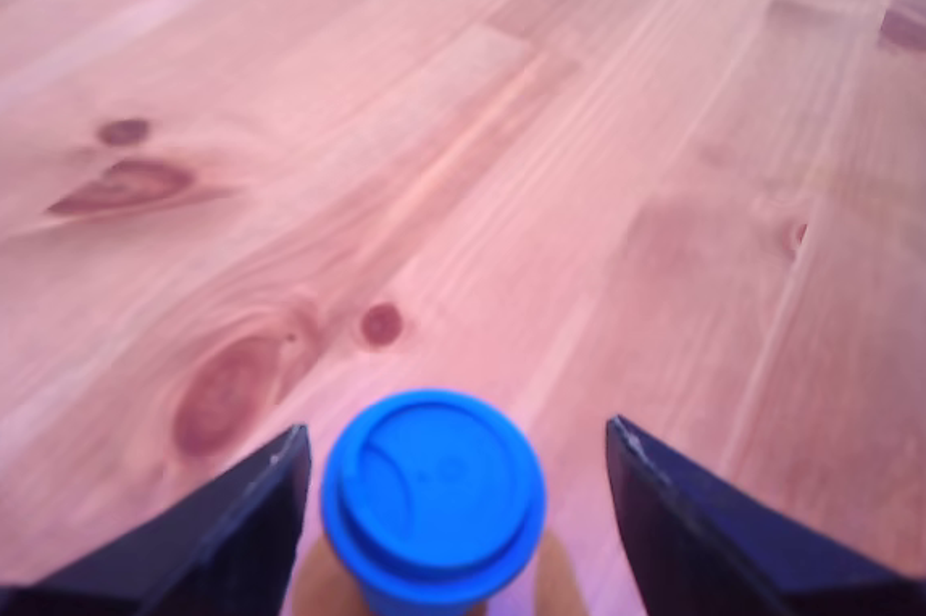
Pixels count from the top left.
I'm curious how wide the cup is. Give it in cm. 3.5
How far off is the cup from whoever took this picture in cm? 11.2
